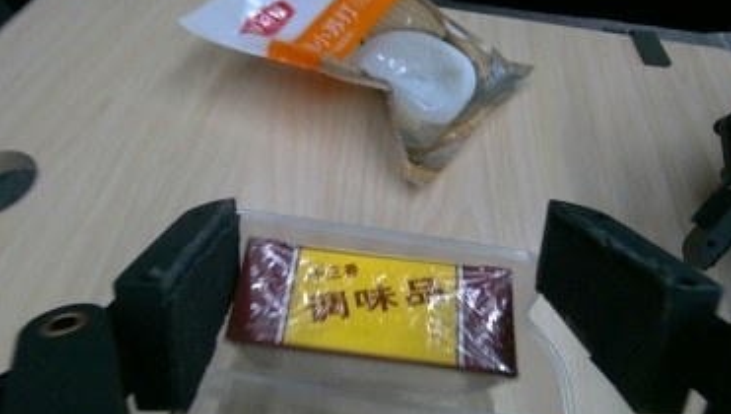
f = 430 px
Of pixel (631, 172) and pixel (199, 332), the lower depth value goes to pixel (199, 332).
In the real scene, pixel (631, 172) and pixel (347, 363) are separated by 0.274 m, point to point.
The camera's distance to pixel (8, 30) comes out to 0.324 m.
Out of pixel (617, 129) and pixel (467, 320), closest to the camera is pixel (467, 320).
The camera's distance to pixel (653, 273) comes out to 0.068 m.
The 3D distance between pixel (467, 320) and pixel (199, 332) comes to 0.053 m.
